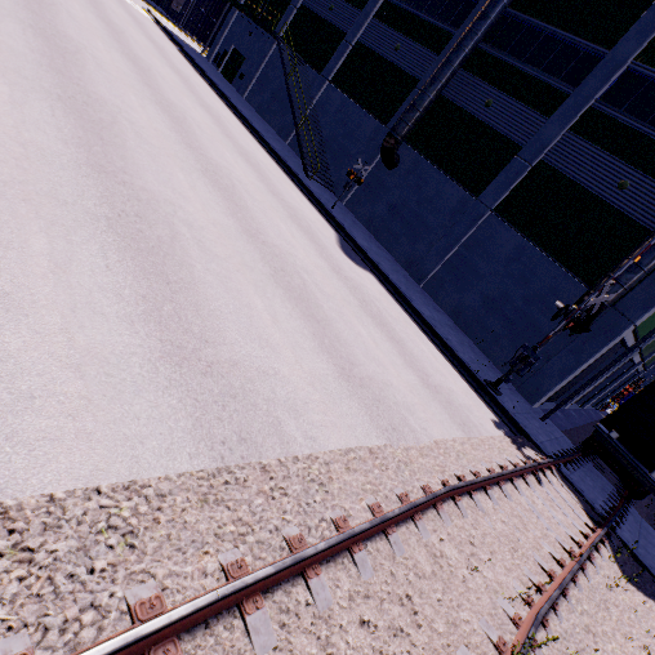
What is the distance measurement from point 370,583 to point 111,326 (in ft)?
14.1

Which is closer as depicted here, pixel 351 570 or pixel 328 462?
pixel 351 570

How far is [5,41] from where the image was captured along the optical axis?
10.1 meters

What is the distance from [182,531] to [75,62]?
14368 millimetres

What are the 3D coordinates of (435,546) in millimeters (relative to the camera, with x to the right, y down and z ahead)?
(1553, 3143, 5773)

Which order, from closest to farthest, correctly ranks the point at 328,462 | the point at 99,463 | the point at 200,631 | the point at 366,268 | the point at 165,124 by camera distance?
the point at 200,631 → the point at 99,463 → the point at 328,462 → the point at 165,124 → the point at 366,268

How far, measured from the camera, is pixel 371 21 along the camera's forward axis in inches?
1060

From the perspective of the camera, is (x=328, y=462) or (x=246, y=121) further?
(x=246, y=121)

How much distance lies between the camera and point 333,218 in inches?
798

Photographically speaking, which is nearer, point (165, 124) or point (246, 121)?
point (165, 124)

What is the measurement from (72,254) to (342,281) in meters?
8.76

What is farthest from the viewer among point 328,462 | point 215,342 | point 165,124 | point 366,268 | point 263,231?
point 366,268

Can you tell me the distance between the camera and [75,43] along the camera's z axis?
1415 cm

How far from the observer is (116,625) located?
273 centimetres

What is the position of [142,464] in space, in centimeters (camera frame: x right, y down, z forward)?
(-178, 133, 399)

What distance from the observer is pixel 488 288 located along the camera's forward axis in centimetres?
1940

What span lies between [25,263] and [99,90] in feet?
31.2

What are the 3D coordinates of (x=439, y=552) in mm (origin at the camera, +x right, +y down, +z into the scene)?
(1594, 3208, 5719)

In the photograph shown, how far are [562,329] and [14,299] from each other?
45.3 ft

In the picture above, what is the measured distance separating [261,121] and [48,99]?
76.6 feet

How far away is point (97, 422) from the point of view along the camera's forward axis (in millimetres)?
4038

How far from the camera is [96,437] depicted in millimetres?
3905

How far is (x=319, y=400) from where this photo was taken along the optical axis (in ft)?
22.9
